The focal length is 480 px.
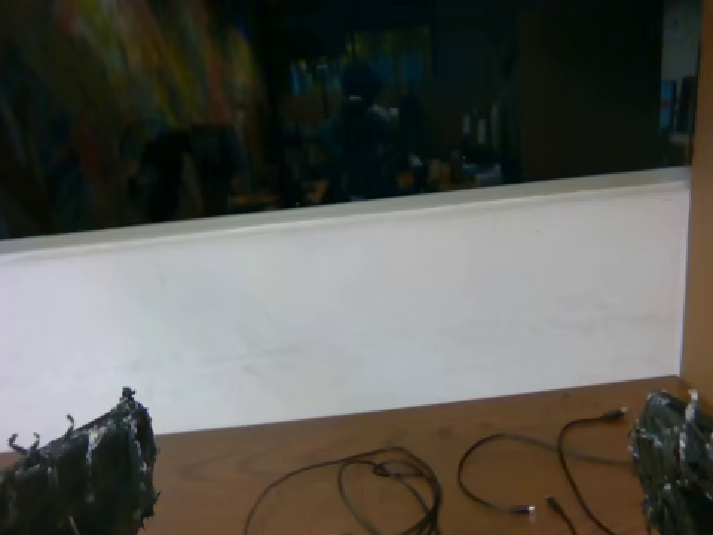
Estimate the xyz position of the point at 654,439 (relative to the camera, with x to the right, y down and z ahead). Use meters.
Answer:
(0.051, 0.030, 0.080)

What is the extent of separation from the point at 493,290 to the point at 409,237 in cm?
17.3

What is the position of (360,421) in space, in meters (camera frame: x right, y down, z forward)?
(0.008, 0.275, 0.864)

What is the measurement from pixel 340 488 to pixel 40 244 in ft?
2.03

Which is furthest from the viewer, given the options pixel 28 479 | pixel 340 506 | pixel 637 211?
pixel 637 211

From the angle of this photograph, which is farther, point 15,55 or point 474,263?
point 15,55

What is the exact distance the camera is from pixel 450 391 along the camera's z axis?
868mm

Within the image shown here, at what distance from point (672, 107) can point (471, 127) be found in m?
0.34

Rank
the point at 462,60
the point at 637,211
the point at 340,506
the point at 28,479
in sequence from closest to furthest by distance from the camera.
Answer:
the point at 28,479 < the point at 340,506 < the point at 637,211 < the point at 462,60

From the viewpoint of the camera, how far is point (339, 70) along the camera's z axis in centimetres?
86.7

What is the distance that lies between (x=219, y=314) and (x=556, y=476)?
23.00 inches

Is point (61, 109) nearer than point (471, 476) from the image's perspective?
No

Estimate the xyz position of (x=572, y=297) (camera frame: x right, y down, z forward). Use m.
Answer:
(0.373, 0.052, 0.807)

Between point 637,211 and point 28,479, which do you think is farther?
point 637,211

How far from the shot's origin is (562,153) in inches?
33.71

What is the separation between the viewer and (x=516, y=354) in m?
0.84

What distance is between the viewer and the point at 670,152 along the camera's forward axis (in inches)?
32.22

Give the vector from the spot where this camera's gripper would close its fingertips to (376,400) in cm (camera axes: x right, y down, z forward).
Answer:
(3.3, 20.7, 78.0)

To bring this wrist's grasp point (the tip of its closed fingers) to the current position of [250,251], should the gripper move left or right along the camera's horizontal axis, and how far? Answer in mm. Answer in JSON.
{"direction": "left", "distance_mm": 175}

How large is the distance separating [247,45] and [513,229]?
0.57m

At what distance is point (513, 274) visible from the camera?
2.611 feet

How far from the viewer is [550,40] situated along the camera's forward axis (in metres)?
0.81

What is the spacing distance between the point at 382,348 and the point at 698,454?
77.8 centimetres

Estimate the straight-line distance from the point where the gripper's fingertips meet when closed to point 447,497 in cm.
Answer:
66.2

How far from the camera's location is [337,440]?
0.82 meters

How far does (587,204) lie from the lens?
2.485ft

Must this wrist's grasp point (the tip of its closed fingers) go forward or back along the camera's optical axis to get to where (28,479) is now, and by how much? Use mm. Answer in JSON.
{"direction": "back", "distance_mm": 25}
